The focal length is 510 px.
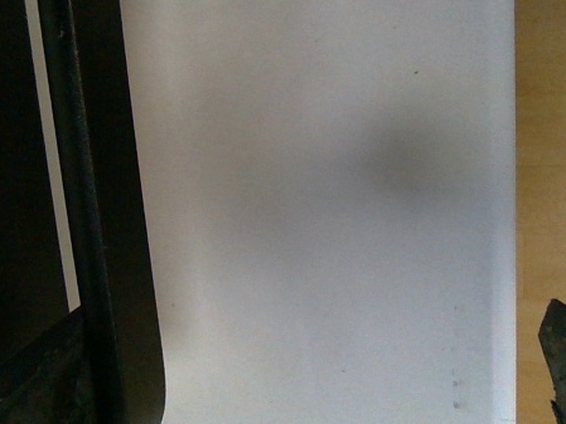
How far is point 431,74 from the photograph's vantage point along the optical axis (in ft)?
0.66

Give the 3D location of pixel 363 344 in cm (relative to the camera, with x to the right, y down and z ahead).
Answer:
(3.6, 6.0, 22.3)

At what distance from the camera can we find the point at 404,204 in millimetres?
210

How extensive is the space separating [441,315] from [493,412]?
0.147 feet

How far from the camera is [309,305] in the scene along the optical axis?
0.23 meters

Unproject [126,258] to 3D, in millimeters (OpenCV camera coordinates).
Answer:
(-28, 8, 88)

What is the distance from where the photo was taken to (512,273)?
198 millimetres

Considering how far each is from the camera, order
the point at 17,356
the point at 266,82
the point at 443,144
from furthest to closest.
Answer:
the point at 266,82 > the point at 443,144 > the point at 17,356

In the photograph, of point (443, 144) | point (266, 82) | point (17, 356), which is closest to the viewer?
point (17, 356)

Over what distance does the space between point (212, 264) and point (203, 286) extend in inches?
0.51

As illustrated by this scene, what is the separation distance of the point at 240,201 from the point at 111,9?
0.516ft

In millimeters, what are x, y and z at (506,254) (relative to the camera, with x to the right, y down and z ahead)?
(88, 17, 195)

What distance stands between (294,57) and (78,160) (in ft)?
0.53

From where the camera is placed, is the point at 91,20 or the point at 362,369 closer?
the point at 91,20

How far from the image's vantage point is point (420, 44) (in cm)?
20.1

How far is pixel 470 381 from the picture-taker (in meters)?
0.20

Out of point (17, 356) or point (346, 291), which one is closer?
point (17, 356)

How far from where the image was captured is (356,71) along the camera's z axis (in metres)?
0.21

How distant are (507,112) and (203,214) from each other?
14.6 cm

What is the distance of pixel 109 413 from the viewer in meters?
0.09

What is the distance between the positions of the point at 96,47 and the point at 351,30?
5.90 inches

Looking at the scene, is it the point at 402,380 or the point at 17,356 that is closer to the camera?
the point at 17,356

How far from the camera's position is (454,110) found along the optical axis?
0.20 meters
